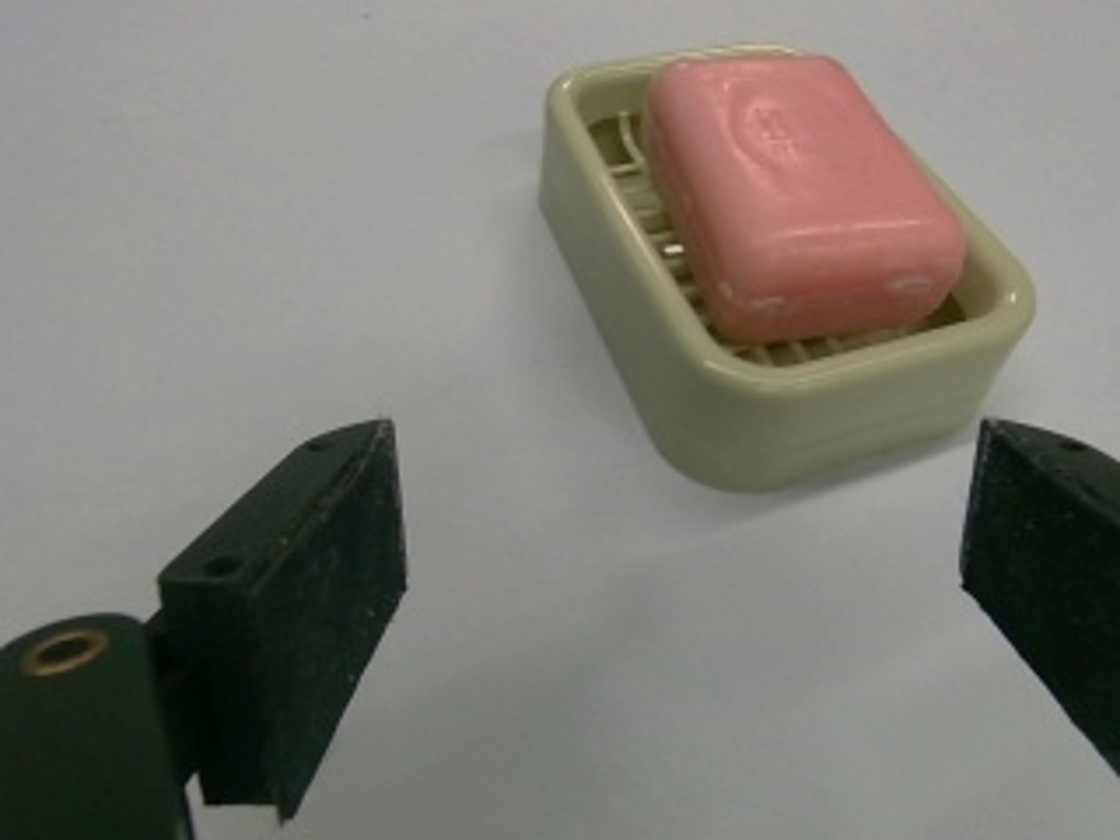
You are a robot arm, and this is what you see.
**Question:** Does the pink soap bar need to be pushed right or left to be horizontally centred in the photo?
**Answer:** left

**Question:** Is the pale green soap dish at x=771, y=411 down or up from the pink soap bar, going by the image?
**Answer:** down

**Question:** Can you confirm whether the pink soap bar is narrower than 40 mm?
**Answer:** no

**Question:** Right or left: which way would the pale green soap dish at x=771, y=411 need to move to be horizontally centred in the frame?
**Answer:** left

